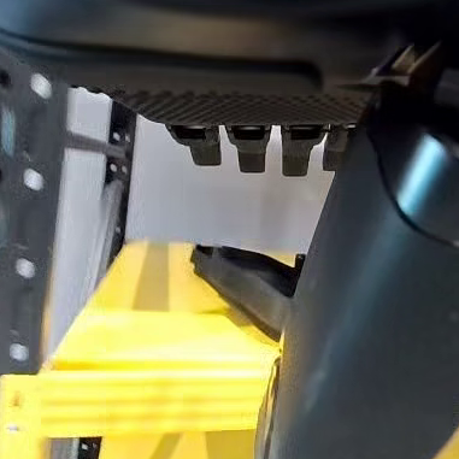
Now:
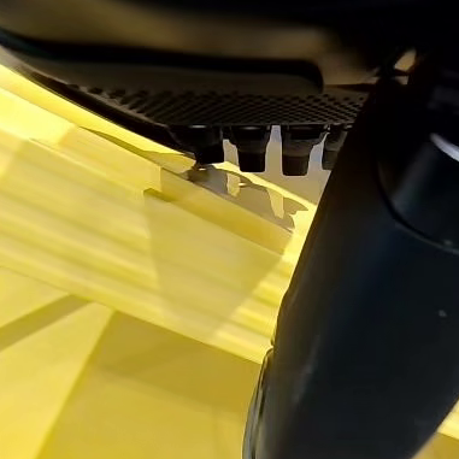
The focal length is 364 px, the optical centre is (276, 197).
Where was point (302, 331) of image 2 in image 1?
on the gripper
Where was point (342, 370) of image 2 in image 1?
moved
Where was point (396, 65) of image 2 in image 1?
on the gripper
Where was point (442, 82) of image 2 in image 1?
on the gripper
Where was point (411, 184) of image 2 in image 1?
on the gripper
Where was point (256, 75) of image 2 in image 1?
on the gripper
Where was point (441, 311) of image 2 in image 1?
on the gripper
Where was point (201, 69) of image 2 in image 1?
on the gripper
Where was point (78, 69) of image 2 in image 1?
on the gripper
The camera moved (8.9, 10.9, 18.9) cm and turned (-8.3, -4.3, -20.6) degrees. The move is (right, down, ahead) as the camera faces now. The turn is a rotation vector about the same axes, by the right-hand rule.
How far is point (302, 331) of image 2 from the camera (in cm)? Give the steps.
Same point in image 1: it moves with the camera, so can't triangulate
Depth ≈ 8.8 cm
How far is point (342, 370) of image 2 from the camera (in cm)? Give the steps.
Same point in image 1: it moved, so can't triangulate
Depth ≈ 8.1 cm
